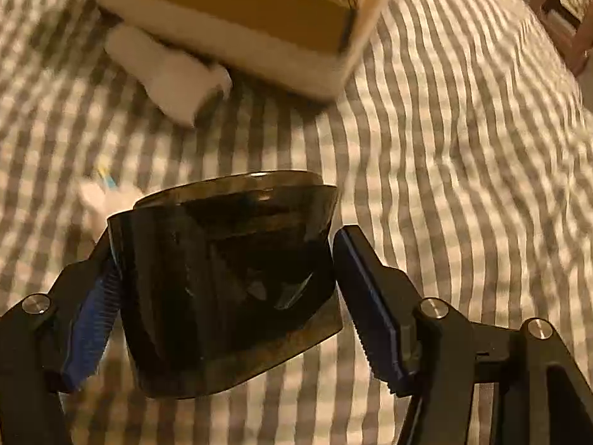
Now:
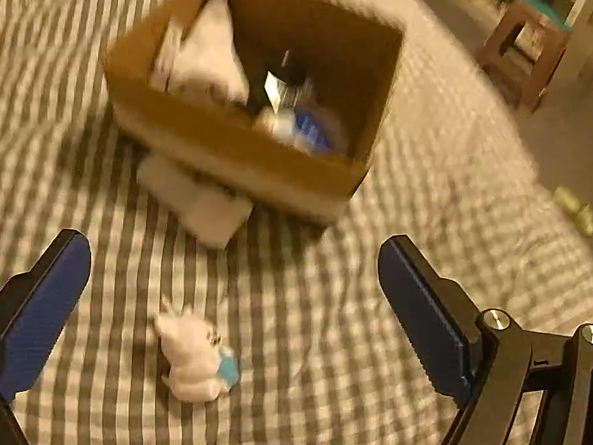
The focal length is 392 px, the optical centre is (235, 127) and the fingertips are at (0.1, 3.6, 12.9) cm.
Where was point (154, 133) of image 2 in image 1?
[126, 0]
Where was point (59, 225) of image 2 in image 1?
[15, 98]
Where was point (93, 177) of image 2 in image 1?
[63, 54]
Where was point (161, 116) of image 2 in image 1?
out of view
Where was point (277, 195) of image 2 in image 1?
[261, 60]
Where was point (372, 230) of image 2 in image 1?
[381, 117]
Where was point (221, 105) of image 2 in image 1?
out of view
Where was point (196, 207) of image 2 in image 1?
[161, 72]
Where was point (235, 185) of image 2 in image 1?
[212, 51]
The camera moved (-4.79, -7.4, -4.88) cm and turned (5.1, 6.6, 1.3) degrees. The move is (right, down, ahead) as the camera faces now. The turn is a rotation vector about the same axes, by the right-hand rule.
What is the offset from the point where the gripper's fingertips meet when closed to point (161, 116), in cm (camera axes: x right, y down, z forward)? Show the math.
In image 1: out of view, so can't triangulate
Estimated depth ≈ 29.2 cm
Right of the camera = (x - centre x) * depth / focal length = (161 - 235) * 29.2 / 392 = -5.5 cm
Down from the camera = (y - centre y) * depth / focal length = (116 - 127) * 29.2 / 392 = -0.8 cm
Offset = (right, down, depth) - fingertips = (-5.5, -0.8, 29.2) - (0.1, 3.6, 12.9) = (-5.6, -4.4, 16.3) cm
Would closing now pinch that exact spot? no
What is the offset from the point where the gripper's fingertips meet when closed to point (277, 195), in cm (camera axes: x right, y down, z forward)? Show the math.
In image 1: (261, 60)
Lens distortion: small
With the camera's turn undone = (261, 60) rotated by (-5.1, -6.6, -1.3) degrees = (215, 95)
Parallax in y = 95 - 195 = -100 px
Pixels from centre = 95 - 127 = -32 px
Depth = (focal length * move down - pixels from centre * move ahead) / parallax = (392 * (-7.4) - (-32) * (-4.88)) / (-100) = (-2900.8 - 156.16) / (-100) = -3056.96 / (-100) = 30.6 cm
Right of the camera = (x - centre x) * depth / focal length = (277 - 235) * 30.6 / 392 = 3.3 cm
Down from the camera = (y - centre y) * depth / focal length = (195 - 127) * 30.6 / 392 = 5.3 cm
Offset = (right, down, depth) - fingertips = (3.3, 5.3, 30.6) - (0.1, 3.6, 12.9) = (3.2, 1.7, 17.7) cm
Would closing now pinch that exact spot? no
